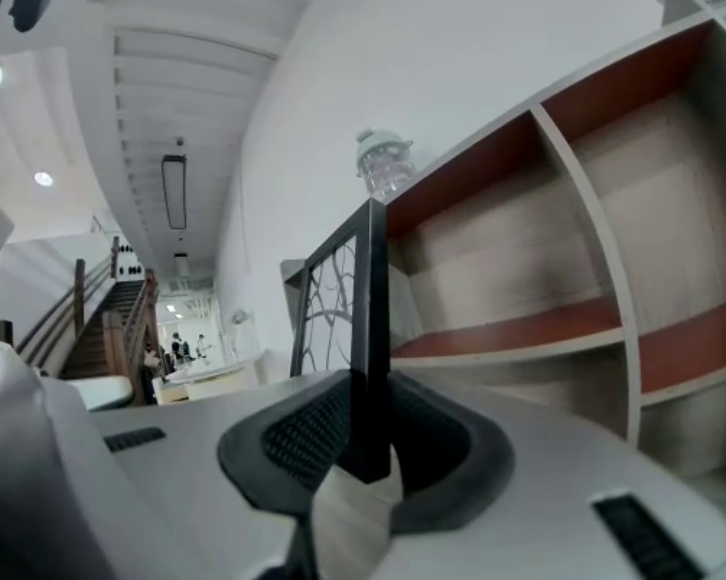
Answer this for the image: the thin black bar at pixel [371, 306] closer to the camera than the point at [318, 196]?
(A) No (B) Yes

(B) Yes

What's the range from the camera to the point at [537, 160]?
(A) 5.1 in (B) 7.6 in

(B) 7.6 in

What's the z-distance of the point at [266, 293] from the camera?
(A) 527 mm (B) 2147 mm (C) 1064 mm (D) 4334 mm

(C) 1064 mm

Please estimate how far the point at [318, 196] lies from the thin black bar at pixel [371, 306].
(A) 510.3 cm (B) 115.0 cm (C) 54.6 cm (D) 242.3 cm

(C) 54.6 cm

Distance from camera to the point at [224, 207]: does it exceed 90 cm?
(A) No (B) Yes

(B) Yes

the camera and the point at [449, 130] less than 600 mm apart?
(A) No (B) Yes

(B) Yes

